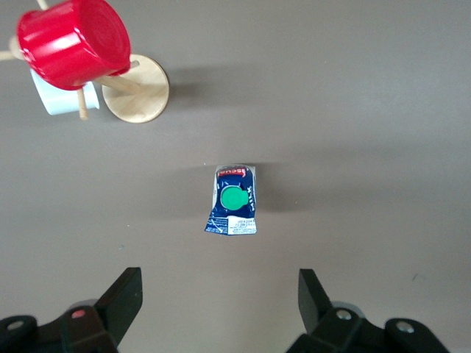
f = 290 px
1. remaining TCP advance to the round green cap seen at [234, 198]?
215mm
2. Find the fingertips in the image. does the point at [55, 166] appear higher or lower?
higher
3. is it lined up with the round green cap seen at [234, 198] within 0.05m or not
yep
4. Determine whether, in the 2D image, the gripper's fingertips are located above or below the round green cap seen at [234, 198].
below
